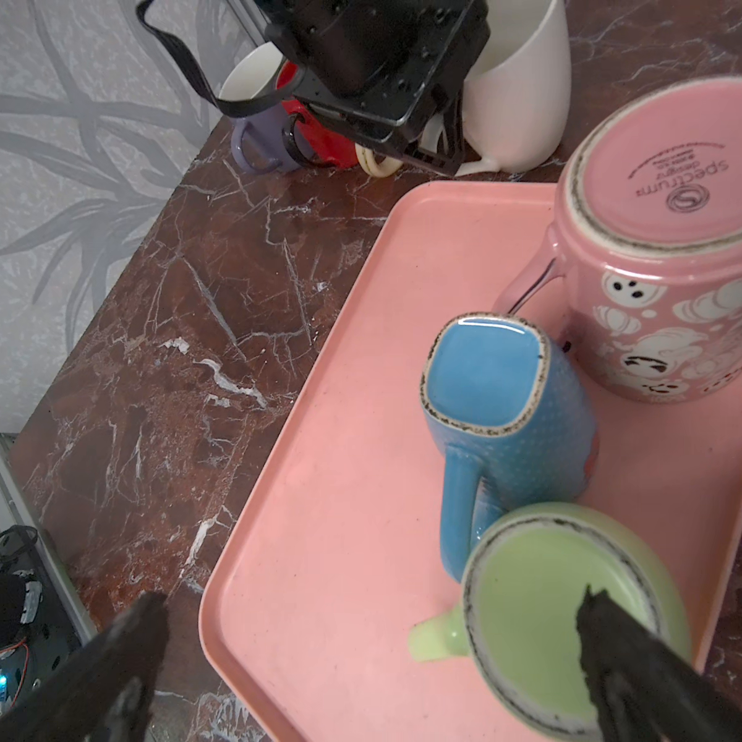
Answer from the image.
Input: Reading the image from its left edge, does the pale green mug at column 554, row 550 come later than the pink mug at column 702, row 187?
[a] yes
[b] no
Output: b
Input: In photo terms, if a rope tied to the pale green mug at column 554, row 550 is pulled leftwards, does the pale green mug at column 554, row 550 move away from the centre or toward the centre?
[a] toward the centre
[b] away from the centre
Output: a
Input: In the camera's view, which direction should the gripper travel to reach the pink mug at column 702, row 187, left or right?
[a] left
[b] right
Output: b
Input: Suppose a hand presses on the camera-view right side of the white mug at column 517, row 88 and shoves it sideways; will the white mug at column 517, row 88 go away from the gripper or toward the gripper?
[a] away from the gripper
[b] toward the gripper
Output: b
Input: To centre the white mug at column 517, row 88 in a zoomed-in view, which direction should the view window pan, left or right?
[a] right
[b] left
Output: a
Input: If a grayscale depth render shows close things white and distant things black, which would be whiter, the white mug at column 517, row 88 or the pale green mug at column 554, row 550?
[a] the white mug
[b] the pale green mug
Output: b
